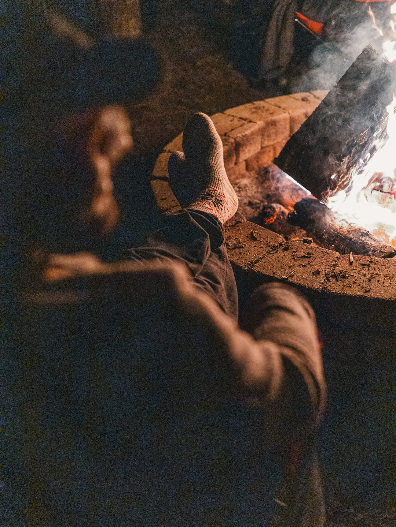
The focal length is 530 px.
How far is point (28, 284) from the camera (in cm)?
60.1
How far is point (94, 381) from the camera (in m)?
0.63
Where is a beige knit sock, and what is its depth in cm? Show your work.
Position in the image: (201, 171)
Edges: (191, 117), (222, 221)
Span in pixels = √((222 − 191)² + (221 − 117)²) = 109 px
True span ≈ 25.0 cm
Depth = focal length × true span / span in pixels = 530 × 25.0 / 109 = 121.6 cm
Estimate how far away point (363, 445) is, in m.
1.13
